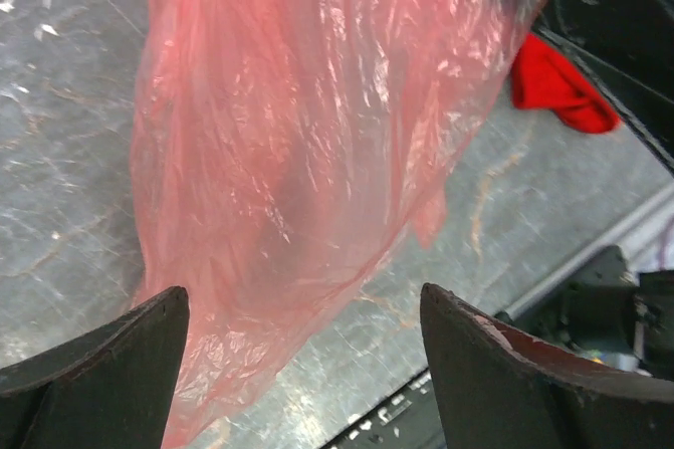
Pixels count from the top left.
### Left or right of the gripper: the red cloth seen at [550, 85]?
right

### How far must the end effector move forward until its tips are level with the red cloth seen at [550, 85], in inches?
12.1

